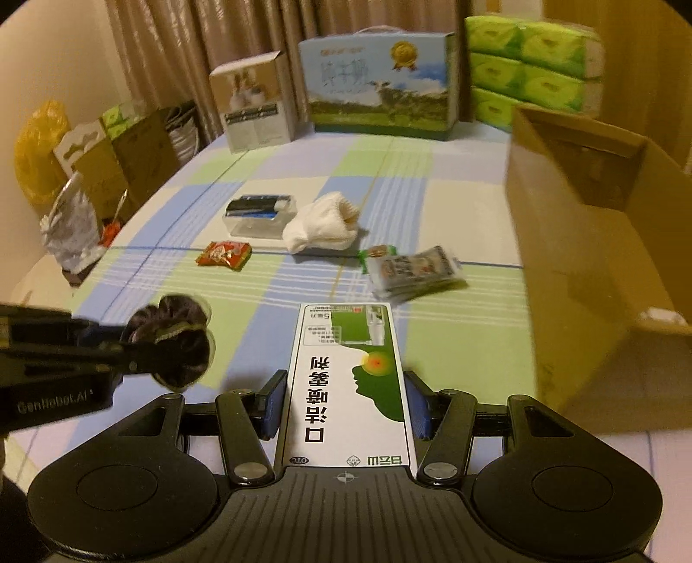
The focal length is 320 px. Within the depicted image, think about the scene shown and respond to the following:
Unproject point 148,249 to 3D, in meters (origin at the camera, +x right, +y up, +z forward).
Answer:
(-0.287, 0.073, 0.411)

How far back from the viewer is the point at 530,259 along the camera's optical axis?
0.26 meters

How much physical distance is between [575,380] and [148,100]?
2.12 meters

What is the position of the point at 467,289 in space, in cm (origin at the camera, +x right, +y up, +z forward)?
(11.4, 0.9, 28.9)

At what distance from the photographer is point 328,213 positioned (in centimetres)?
30.7

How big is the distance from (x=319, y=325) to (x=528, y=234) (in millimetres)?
232

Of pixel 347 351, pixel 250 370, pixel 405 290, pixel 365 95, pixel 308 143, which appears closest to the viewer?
pixel 347 351

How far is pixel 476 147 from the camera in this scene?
48.9 centimetres

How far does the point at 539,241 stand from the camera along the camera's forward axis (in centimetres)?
23.4

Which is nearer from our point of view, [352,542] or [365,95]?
[352,542]

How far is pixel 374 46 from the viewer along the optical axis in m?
0.42

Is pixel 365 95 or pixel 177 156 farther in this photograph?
pixel 177 156

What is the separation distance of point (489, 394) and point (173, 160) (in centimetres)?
150.5

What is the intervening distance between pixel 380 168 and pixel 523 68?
0.34 meters

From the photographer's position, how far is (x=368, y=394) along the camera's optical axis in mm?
117

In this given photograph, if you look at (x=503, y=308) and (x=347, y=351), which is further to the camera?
(x=503, y=308)

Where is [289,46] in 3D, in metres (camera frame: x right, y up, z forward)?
(-0.240, 1.094, 1.080)

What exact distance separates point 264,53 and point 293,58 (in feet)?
0.52

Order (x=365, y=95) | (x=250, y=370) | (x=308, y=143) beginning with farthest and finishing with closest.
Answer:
(x=308, y=143)
(x=365, y=95)
(x=250, y=370)

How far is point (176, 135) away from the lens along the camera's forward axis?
1207mm

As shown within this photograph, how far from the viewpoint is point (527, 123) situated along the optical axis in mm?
245

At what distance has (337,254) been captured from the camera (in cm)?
34.3

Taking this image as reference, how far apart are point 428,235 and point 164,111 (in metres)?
1.56
